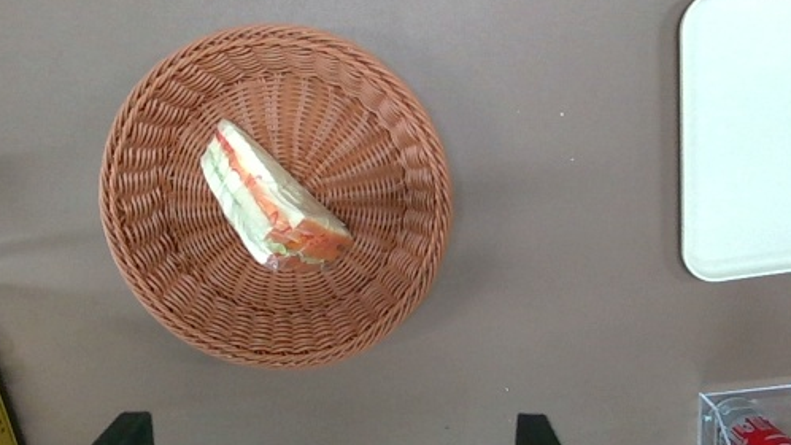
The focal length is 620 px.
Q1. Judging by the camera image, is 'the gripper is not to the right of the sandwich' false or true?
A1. False.

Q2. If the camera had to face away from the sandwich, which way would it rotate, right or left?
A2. Right.

